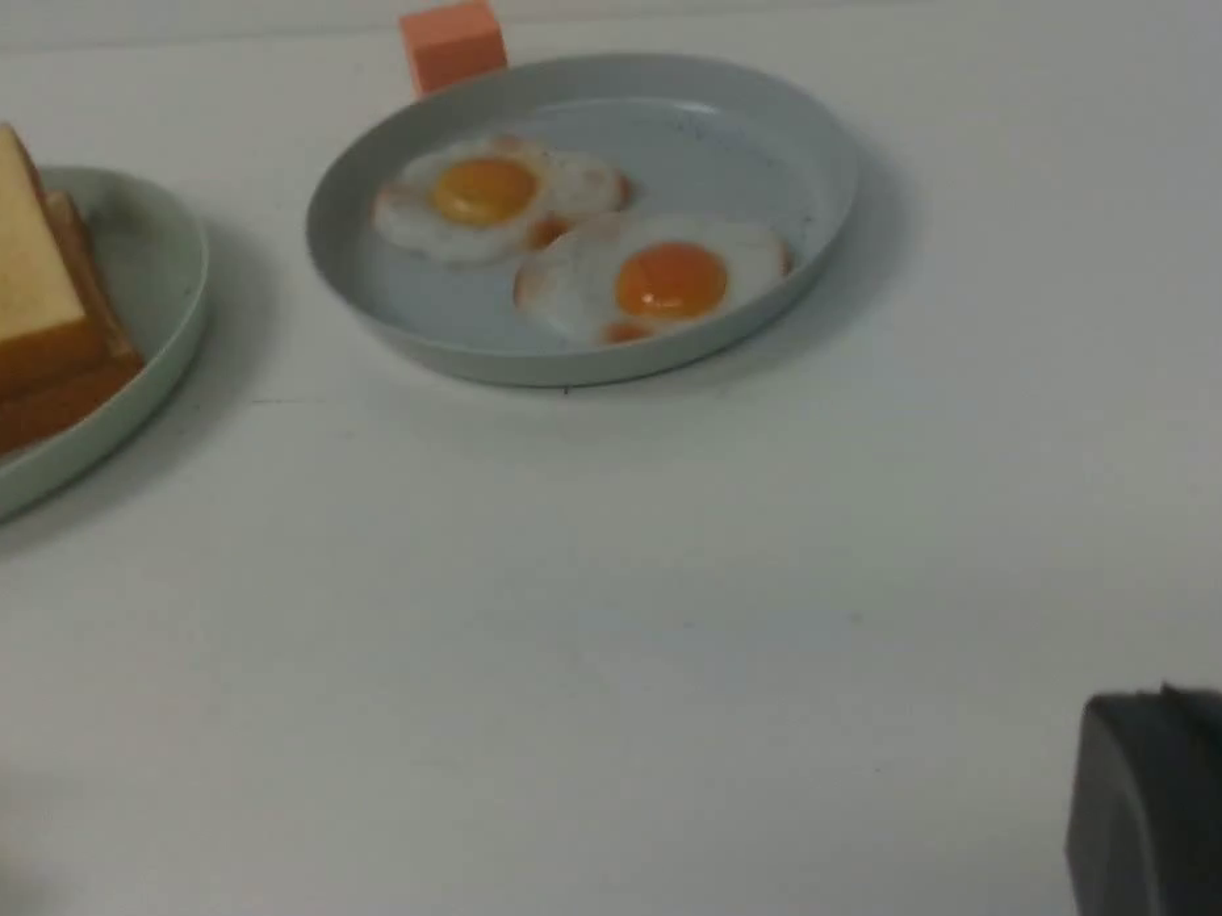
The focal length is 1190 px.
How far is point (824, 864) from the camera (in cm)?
25.1
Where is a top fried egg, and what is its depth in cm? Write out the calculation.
Position in the image: (489, 195)
Edges: (375, 229), (609, 163)
Size in the image = √((609 - 375)² + (229 - 163)²) = 243 px
True size ≈ 8.8 cm
Distance from the camera = focal length · true size / size in the image = 1190 · 8.8 / 243 = 43.1 cm
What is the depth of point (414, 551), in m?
0.323
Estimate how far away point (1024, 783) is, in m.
0.261
